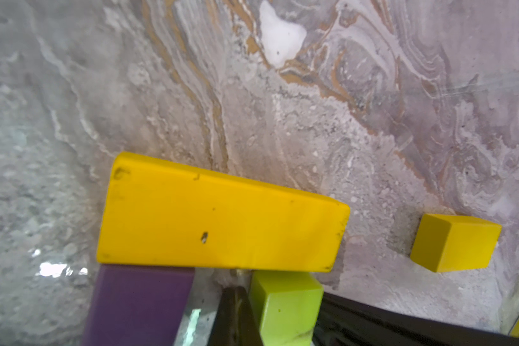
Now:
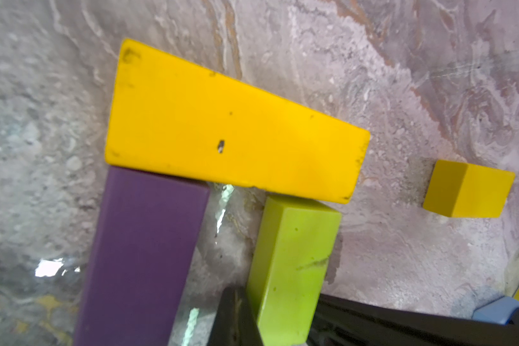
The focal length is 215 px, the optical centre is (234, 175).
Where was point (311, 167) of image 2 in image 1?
[291, 245]
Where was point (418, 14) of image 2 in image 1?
[400, 86]
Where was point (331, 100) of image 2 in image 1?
[315, 171]
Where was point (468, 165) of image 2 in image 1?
[453, 222]
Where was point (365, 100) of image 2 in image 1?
[349, 167]
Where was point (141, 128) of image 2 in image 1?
[130, 231]
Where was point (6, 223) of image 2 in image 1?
[6, 306]
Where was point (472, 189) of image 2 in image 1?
[457, 245]
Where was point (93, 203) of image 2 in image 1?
[86, 282]
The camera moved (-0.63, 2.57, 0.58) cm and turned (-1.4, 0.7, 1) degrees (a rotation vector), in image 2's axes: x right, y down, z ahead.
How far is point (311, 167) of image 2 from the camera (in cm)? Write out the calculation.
In image 1: (291, 245)
Lens distortion: small
Without the rotation = (291, 245) rotated by (1.4, -0.7, -1) degrees = (289, 238)
Parallax in y = 238 − 167 = 71 px
Pixels from centre = 238 − 175 = 63 px
Depth = (focal length × move down − pixels from centre × move ahead) / parallax = (215 × 2.57 − 63 × 0.58) / 71 = (552.55 − 36.54) / 71 = 516.01 / 71 = 7.3 cm
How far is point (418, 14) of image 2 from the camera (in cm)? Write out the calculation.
In image 1: (400, 86)
Lens distortion: small, but non-square pixels can throw off triangulation
Depth ≈ 10.1 cm
